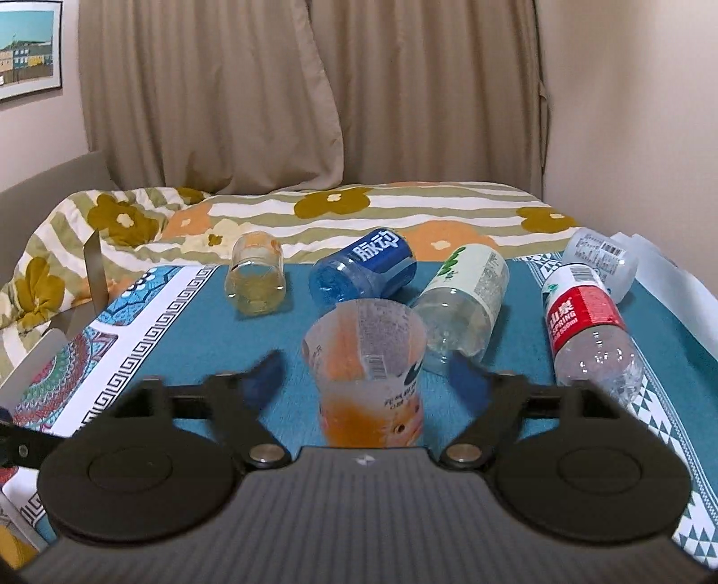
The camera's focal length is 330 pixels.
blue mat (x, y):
column 189, row 351
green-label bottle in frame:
Yes
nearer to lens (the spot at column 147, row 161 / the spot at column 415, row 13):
spot at column 415, row 13
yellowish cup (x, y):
column 256, row 279
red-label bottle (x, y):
column 588, row 328
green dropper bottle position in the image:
Not in this picture
